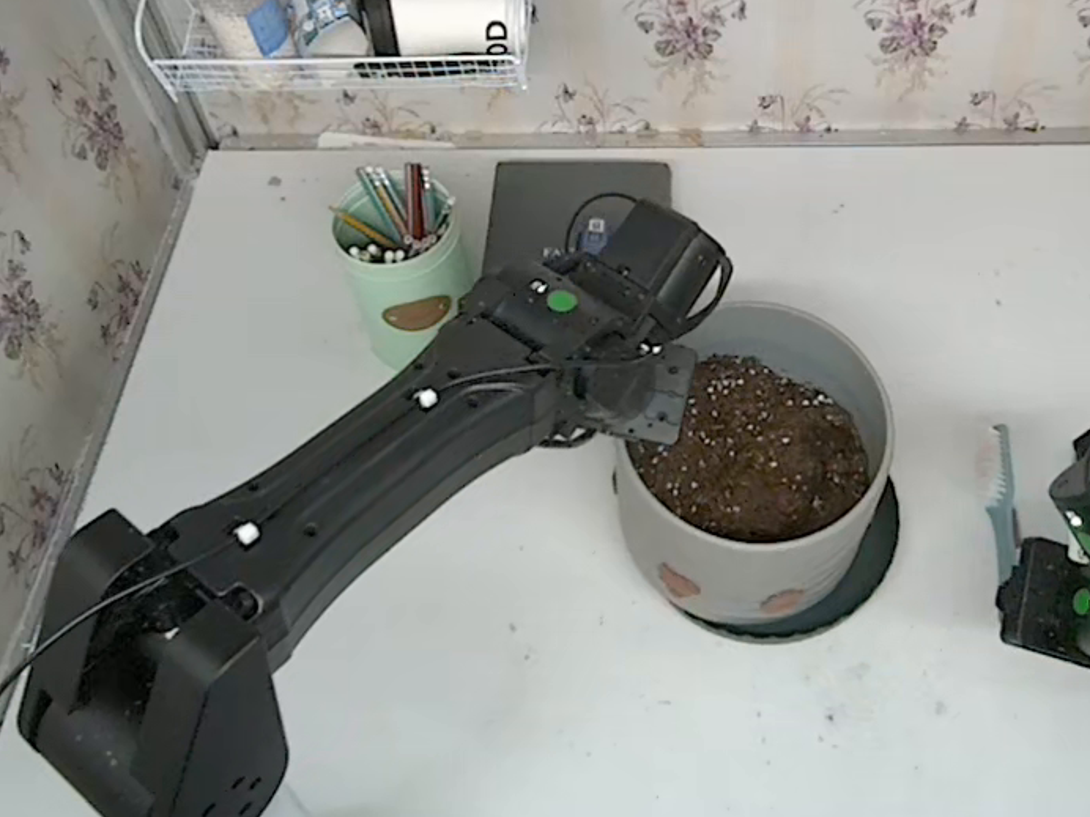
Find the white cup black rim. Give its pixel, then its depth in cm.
(404, 11), 94.6 cm
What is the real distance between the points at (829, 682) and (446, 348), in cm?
47.3
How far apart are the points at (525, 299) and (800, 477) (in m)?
0.353
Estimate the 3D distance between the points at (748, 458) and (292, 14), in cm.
52.1
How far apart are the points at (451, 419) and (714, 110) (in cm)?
76.6
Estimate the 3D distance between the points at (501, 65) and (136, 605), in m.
0.572
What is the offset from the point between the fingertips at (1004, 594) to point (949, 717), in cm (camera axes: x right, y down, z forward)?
-2.8, 10.7, 5.1
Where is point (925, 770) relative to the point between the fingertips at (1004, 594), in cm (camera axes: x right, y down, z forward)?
-4.8, 13.9, 3.5
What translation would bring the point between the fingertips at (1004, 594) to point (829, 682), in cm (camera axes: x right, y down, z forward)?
-11.5, 8.7, 6.7
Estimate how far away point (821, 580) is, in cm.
82.1
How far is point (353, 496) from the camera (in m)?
0.486
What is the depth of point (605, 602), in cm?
91.8
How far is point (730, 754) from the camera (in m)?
0.838
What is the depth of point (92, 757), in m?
0.451
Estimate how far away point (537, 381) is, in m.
0.550
